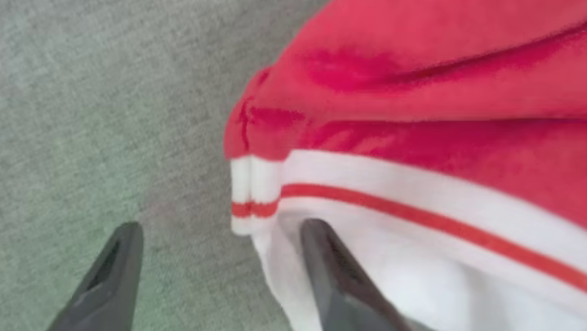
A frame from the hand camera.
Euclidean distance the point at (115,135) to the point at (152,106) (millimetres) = 13
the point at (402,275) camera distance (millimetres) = 111
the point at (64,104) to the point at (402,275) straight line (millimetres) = 103
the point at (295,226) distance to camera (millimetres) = 109
